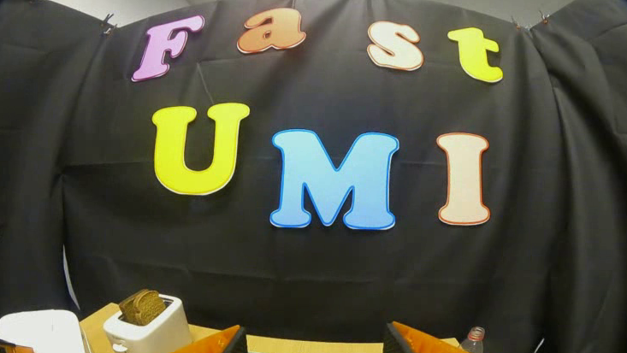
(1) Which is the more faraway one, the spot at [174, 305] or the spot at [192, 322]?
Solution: the spot at [192, 322]
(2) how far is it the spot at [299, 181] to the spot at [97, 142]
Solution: 72.3 cm
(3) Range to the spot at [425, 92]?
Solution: 78.0 cm
